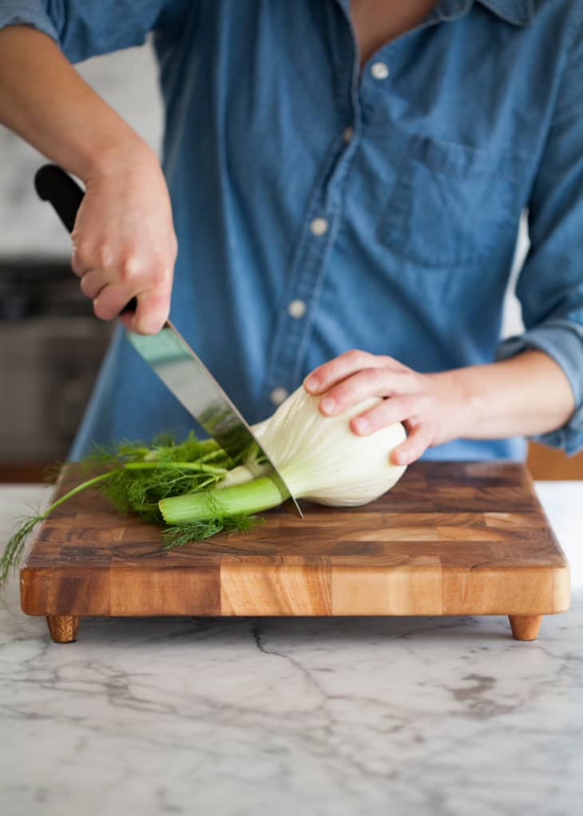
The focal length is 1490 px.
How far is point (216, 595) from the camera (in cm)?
97.8
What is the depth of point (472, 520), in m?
1.069
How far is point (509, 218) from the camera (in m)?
1.300
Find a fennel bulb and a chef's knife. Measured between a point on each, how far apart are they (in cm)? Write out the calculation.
Fennel bulb: at (301, 465), depth ≈ 109.1 cm
Chef's knife: at (169, 348), depth ≈ 111.2 cm
Difference in the image plane ≈ 13.0 cm
Depth difference = 111.2 - 109.1 = 2.1 cm
Straight-line distance = √(difference in the image plane² + depth difference²) = √(13.0² + 2.1²) = 13.2 cm
